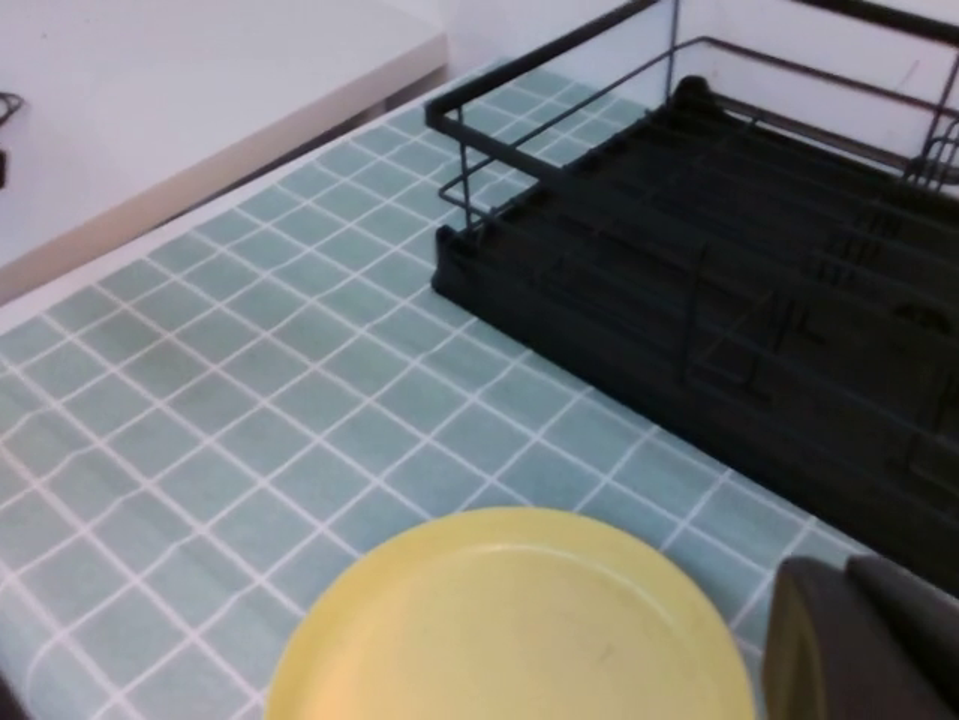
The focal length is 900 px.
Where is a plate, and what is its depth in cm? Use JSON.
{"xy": [510, 630], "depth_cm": 41.0}
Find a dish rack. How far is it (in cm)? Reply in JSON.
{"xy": [600, 285], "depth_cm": 57.6}
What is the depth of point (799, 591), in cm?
10.3
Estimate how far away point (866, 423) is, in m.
0.475
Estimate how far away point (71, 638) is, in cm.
43.9
